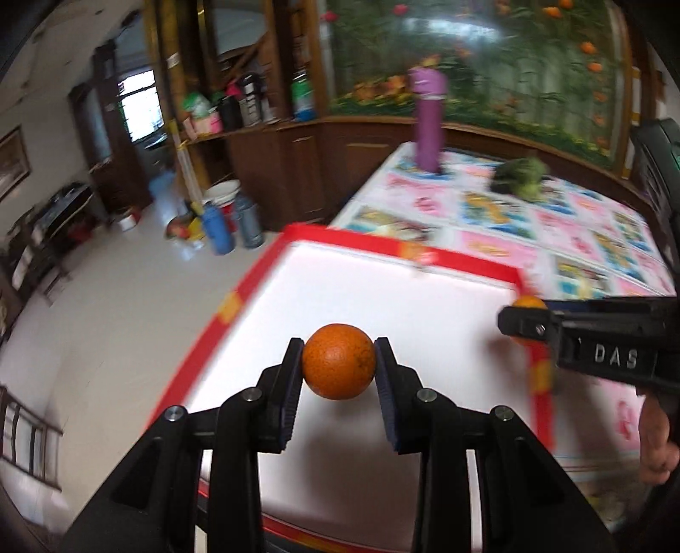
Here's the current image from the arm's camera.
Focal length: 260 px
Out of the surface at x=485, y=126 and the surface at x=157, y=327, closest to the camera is the surface at x=485, y=126.
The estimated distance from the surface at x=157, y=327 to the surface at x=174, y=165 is 134.6 cm.
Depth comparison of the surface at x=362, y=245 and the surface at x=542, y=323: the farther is the surface at x=362, y=245.
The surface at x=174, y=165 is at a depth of 168.1 cm.
